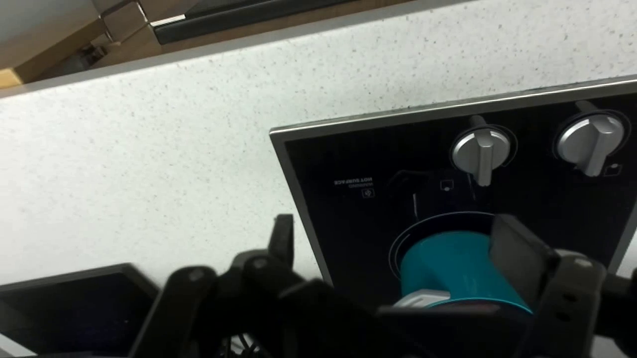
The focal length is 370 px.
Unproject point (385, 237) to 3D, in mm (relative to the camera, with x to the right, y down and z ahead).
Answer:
(70, 60, 380)

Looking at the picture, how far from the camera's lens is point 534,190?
31.4 cm

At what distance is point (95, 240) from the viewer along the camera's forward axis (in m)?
0.440

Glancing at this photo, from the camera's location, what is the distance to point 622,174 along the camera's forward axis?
29.2 centimetres

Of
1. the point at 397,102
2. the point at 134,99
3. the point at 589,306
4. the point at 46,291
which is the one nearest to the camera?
the point at 589,306

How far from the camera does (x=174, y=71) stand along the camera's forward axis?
0.905ft

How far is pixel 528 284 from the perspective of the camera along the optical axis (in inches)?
5.16

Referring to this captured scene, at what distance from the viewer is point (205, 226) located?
40.5cm

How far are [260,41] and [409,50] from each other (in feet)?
0.339

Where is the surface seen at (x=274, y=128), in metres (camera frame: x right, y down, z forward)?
(-0.037, -0.043, 0.303)

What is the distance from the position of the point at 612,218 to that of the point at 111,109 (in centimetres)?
44.6

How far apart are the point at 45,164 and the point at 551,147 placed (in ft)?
1.500

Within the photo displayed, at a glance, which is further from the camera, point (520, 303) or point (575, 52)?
point (520, 303)

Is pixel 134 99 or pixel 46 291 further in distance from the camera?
pixel 46 291

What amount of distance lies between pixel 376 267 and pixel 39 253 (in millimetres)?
424

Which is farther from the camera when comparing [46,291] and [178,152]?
[46,291]

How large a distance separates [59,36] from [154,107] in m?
0.226

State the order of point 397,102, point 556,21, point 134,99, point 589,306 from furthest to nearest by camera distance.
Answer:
point 134,99 → point 397,102 → point 556,21 → point 589,306

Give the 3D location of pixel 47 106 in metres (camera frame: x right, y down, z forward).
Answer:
(-0.235, -0.063, 0.316)

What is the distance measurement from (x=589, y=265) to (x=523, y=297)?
0.028m

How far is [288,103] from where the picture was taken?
285mm

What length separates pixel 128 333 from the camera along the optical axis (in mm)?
569

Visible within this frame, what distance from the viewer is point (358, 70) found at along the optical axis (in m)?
0.258
